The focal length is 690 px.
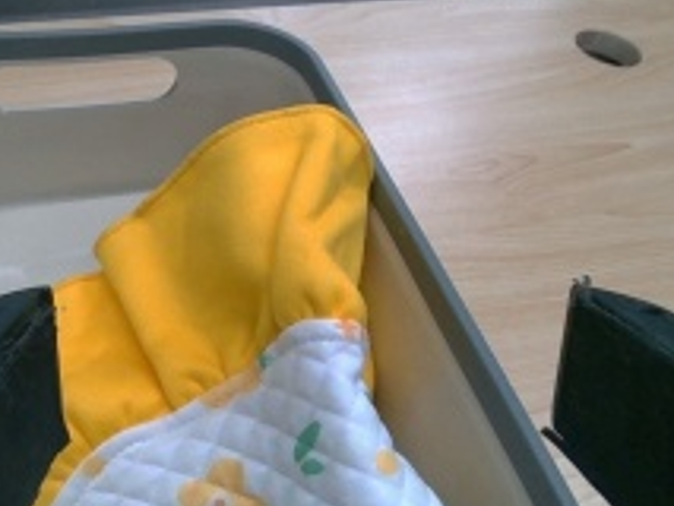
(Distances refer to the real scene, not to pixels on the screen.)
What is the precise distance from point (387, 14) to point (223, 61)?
24.5cm

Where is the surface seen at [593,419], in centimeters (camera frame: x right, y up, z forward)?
(3.3, -2.2, 9.5)

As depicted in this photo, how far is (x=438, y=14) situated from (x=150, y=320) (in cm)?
38.9

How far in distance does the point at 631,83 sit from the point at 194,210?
389mm

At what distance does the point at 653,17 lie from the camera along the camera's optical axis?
0.591 m

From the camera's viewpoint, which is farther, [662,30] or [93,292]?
[662,30]

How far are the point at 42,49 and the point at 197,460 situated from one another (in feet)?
0.588

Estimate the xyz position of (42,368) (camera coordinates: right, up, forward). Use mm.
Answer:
(-38, -15, 84)

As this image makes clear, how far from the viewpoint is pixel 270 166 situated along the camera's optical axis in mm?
219

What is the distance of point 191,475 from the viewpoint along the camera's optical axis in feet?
0.669

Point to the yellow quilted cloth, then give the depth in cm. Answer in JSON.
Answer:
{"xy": [264, 384], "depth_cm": 20.6}

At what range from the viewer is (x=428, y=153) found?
0.415 meters

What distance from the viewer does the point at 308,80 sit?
29.7 cm

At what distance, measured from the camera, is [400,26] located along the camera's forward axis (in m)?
0.511

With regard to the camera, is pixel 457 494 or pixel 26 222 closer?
pixel 457 494

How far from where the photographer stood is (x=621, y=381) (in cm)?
9.0

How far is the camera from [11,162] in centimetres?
30.1

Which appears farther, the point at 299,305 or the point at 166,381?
the point at 166,381
